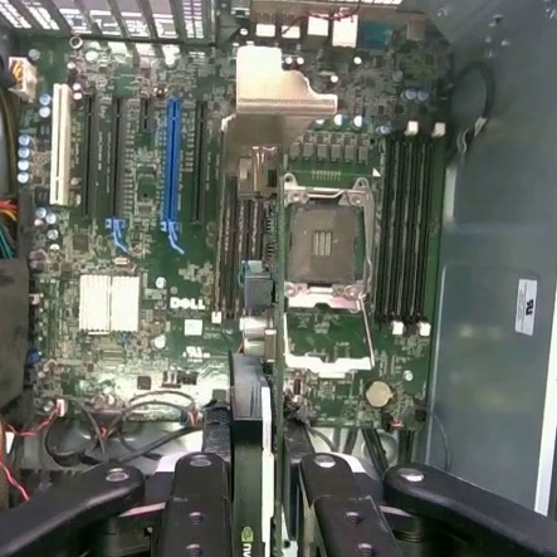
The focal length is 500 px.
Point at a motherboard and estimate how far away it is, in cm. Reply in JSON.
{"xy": [156, 247], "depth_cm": 37.4}
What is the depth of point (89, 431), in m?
0.380
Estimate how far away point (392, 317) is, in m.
0.376
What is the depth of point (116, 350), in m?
0.378
